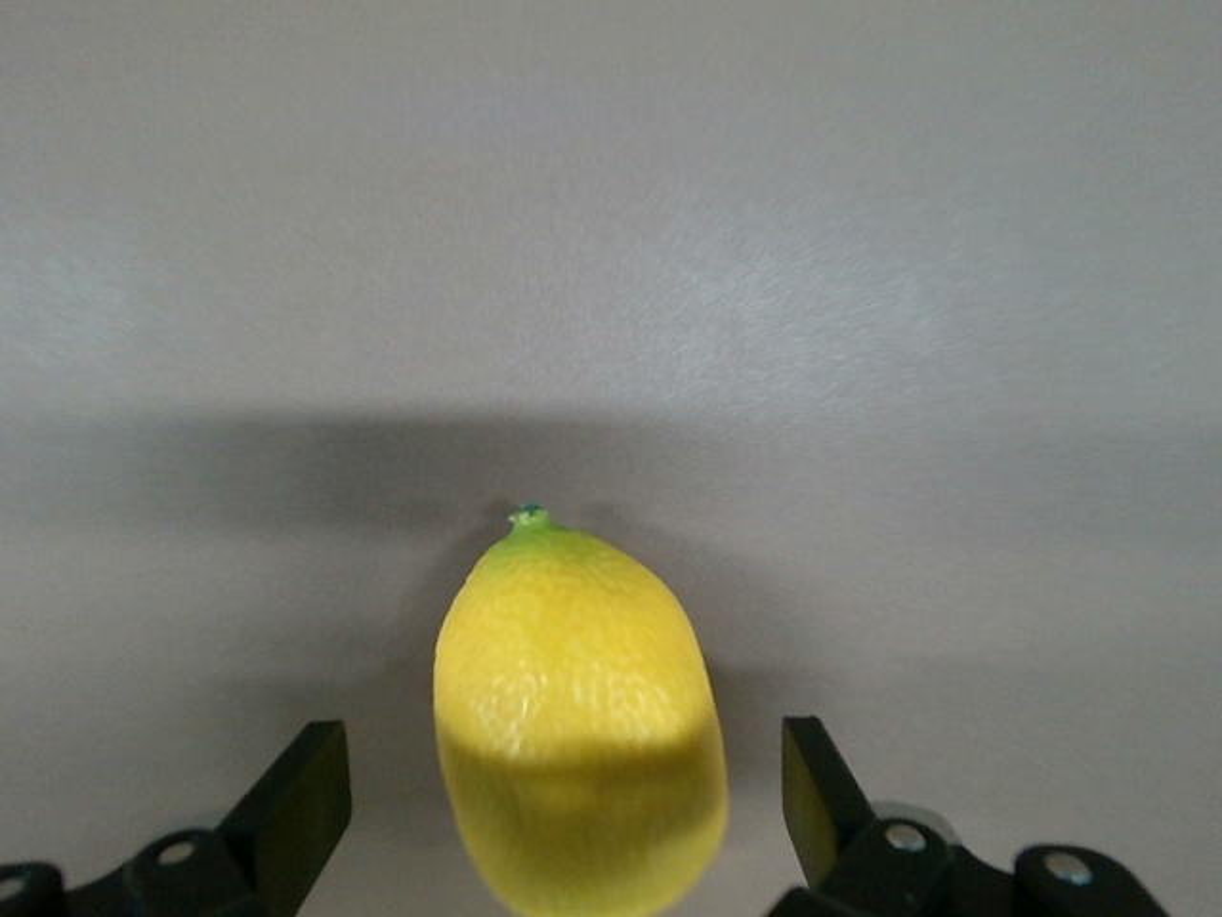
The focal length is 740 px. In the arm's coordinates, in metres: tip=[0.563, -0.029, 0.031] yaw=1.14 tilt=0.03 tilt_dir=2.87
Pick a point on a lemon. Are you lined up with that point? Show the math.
Lemon: at (583, 726)
Where the gripper would land: (567, 730)
Gap right in the picture ≈ 0.005 m
Gap up in the picture ≈ 0.015 m
Picture right, in the arm's axes = (cos(yaw), sin(yaw)) = (cos(1.14), sin(1.14)) = (0.418, 0.909)
Picture up, in the arm's axes = (-sin(yaw), cos(yaw)) = (-0.909, 0.418)
Move = gap right × picture right + gap up × picture up = 0.005 × (0.418, 0.909) + 0.015 × (-0.909, 0.418) = (-0.012, 0.011) m
New position = tip + move = (0.563, -0.029) + (-0.012, 0.011) = (0.551, -0.018) m
Length of the move = √((-0.012)² + 0.011²) = 0.016 m
Lined up (within 0.02 m)? 0.016 < 0.02, so yes
